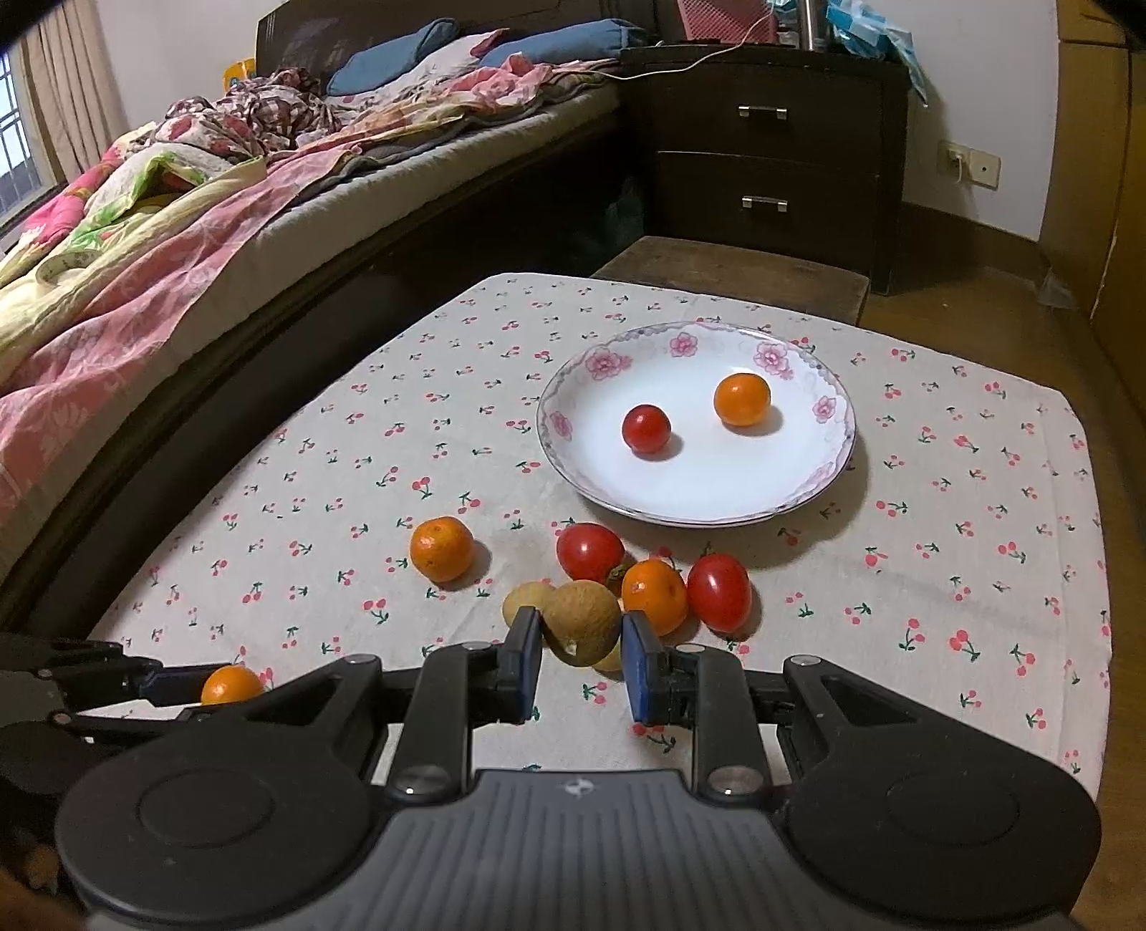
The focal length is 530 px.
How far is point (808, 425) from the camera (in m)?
0.306
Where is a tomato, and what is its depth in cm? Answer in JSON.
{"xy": [718, 580], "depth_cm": 23.3}
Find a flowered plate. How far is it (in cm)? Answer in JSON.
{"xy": [714, 476], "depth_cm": 30.0}
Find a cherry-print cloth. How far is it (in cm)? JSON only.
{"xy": [945, 570], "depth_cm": 23.5}
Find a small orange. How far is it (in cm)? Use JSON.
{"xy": [443, 541], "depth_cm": 26.9}
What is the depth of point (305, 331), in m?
0.446
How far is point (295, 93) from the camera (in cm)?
89.7
